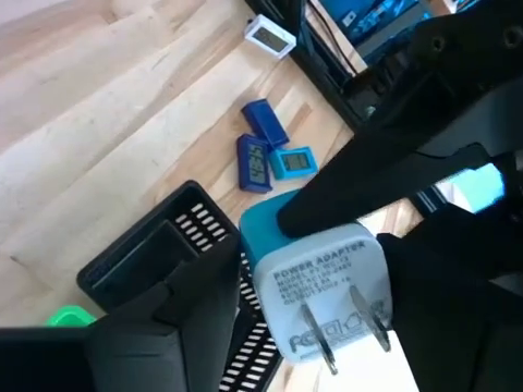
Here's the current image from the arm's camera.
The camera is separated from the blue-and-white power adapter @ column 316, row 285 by 0.084 meters.
